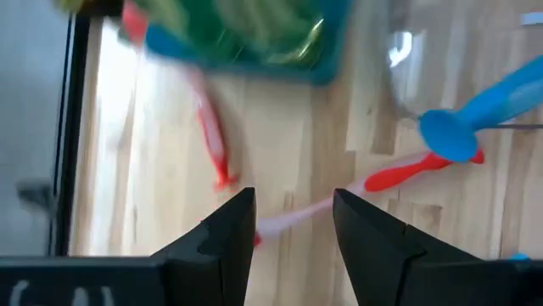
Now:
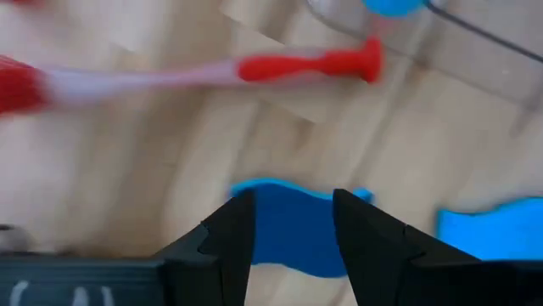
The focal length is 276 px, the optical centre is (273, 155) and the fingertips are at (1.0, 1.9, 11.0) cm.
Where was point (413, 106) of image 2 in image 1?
[537, 166]
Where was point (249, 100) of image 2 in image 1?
[381, 203]
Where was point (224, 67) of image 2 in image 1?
[355, 186]
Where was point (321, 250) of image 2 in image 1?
out of view
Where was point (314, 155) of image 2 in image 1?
[452, 233]
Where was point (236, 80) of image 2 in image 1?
[366, 193]
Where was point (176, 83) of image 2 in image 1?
[326, 208]
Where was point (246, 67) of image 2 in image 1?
[371, 183]
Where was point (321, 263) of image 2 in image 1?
out of view
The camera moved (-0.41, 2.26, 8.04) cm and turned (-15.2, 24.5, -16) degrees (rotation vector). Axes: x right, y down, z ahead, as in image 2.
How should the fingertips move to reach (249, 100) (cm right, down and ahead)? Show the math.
Match in image 1: (381, 203)
Lens distortion: small
With the camera's turn undone = (381, 203) rotated by (15.2, -24.5, 16) degrees = (252, 138)
Disparity in y = 138 - 100 = 38 px
Pixels from centre = 138 - 155 = -17 px
Depth = (focal length * move down - pixels from centre * move ahead) / disparity = (276 * 2.26 - (-17) * 8.04) / 38 = (623.76 - (-136.68)) / 38 = 760.44 / 38 = 20.0 cm
Right of the camera = (x - centre x) * depth / focal length = (249 - 273) * 20.0 / 276 = -1.7 cm
Down from the camera = (y - centre y) * depth / focal length = (100 - 155) * 20.0 / 276 = -4.0 cm
From the fingertips = (right, down, depth) - fingertips = (-1.7, -4.0, 20.0) - (1.0, 1.9, 11.0) = (-2.7, -5.9, 9.0) cm
Would closing now pinch that exact spot? no
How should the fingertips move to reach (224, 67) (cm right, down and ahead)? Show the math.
Match in image 1: (355, 186)
Lens distortion: small
With the camera's turn undone = (355, 186) rotated by (15.2, -24.5, 16) degrees = (234, 117)
Disparity in y = 117 - 67 = 50 px
Pixels from centre = 117 - 155 = -38 px
Depth = (focal length * move down - pixels from centre * move ahead) / disparity = (276 * 2.26 - (-38) * 8.04) / 50 = (623.76 - (-305.52)) / 50 = 929.28 / 50 = 18.6 cm
Right of the camera = (x - centre x) * depth / focal length = (224 - 273) * 18.6 / 276 = -3.3 cm
Down from the camera = (y - centre y) * depth / focal length = (67 - 155) * 18.6 / 276 = -5.9 cm
From the fingertips = (right, down, depth) - fingertips = (-3.3, -5.9, 18.6) - (1.0, 1.9, 11.0) = (-4.3, -7.8, 7.6) cm
Would closing now pinch that exact spot? no
